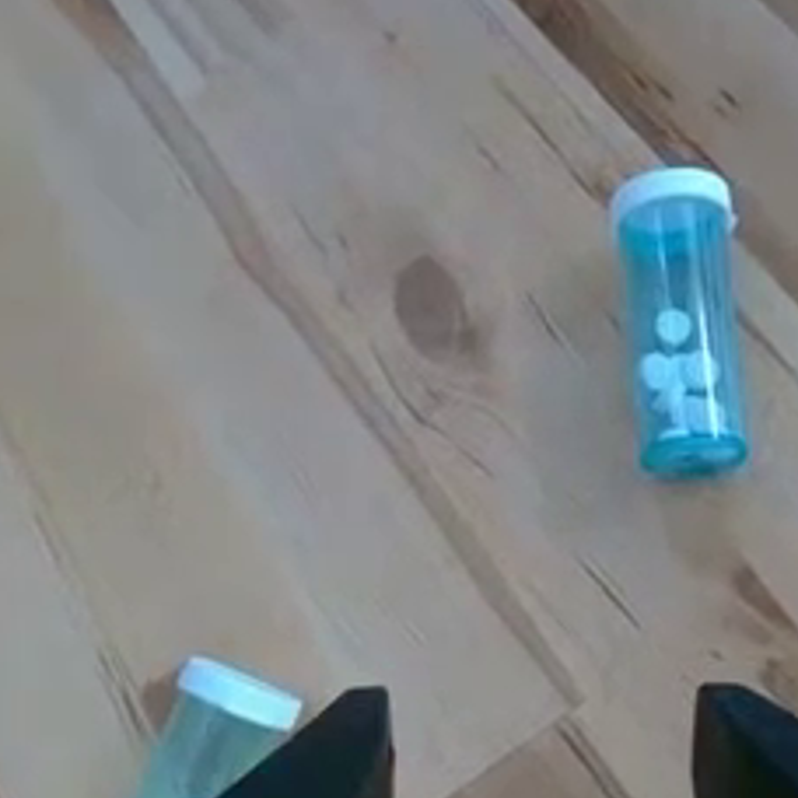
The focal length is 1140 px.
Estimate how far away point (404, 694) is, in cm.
24.9
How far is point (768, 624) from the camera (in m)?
0.231
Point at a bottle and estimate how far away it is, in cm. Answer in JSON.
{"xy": [677, 201], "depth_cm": 24.0}
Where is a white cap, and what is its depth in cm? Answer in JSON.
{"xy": [232, 691], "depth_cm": 23.8}
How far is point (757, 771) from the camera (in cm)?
8.7
